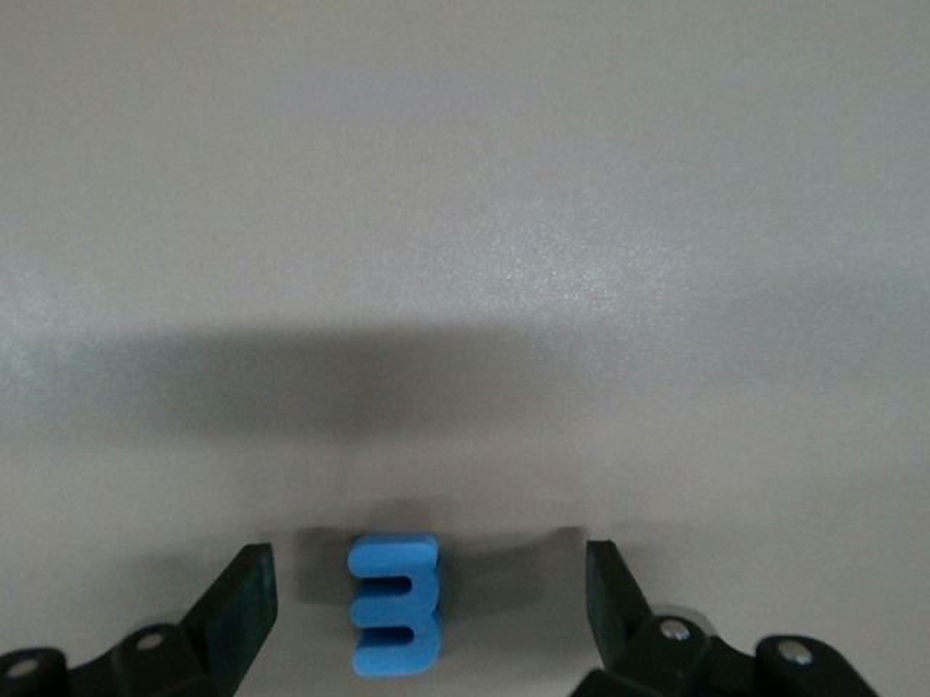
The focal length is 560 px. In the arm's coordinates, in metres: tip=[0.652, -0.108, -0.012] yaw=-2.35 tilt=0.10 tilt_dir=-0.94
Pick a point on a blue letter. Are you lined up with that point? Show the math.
Blue letter: pixel (394, 604)
Where the gripper would land: (430, 555)
Gap right in the picture ≈ -0.009 m
Gap up in the picture ≈ -0.008 m
Picture right, in the arm's axes = (cos(yaw), sin(yaw)) = (cos(-2.35), sin(-2.35)) = (-0.703, -0.711)
Picture up, in the arm's axes = (-sin(yaw), cos(yaw)) = (0.711, -0.703)
Move = gap right × picture right + gap up × picture up = -0.009 × (-0.703, -0.711) + (-0.008) × (0.711, -0.703) = (0.001, 0.012) m
Target = tip + move = (0.652, -0.108) + (0.001, 0.012) = (0.653, -0.096) m
Length of the move = √(0.001² + 0.012²) = 0.012 m
Lined up (within 0.02 m)? 0.012 < 0.02, so yes
